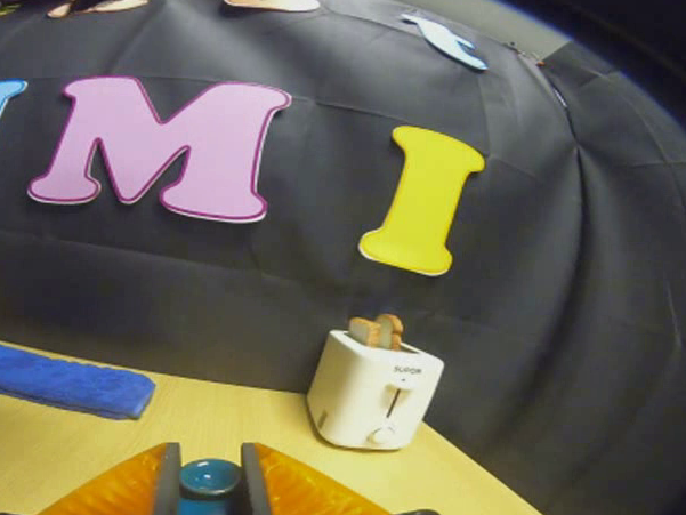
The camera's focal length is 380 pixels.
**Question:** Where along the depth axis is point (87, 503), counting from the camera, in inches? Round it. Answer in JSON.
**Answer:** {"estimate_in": 2}

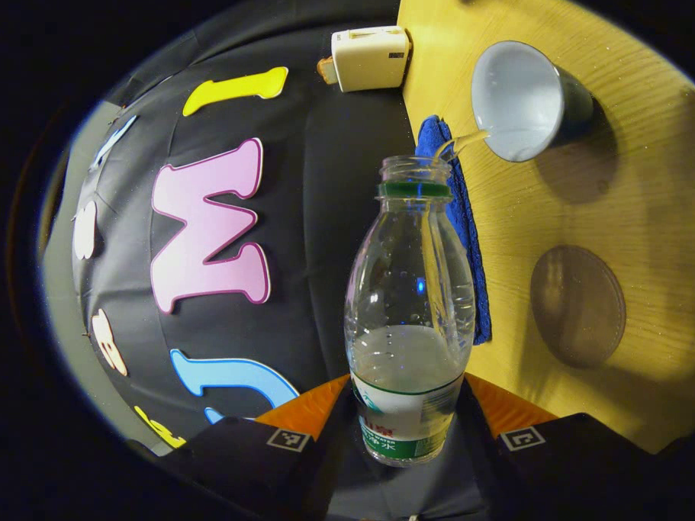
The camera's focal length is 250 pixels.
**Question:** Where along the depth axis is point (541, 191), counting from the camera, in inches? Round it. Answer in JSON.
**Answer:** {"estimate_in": 6}

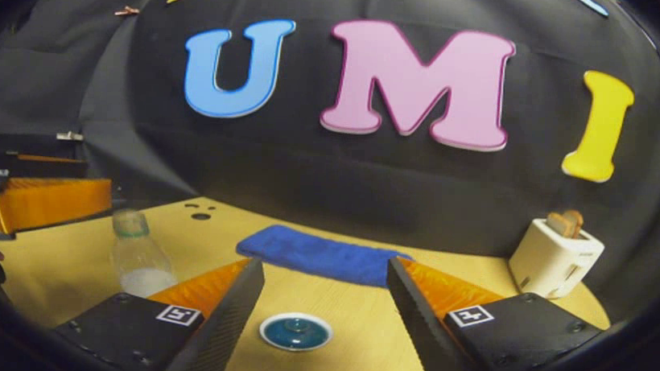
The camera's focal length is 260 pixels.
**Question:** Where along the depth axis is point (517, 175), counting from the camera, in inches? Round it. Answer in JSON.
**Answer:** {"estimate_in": 18}

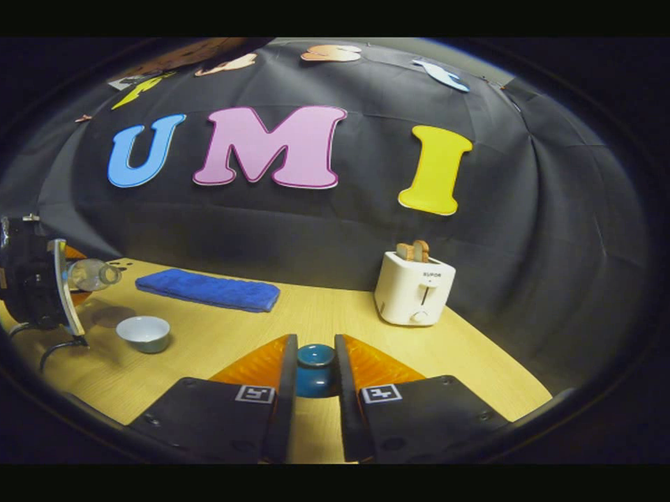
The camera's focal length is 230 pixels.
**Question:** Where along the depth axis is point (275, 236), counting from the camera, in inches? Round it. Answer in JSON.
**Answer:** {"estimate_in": 23}

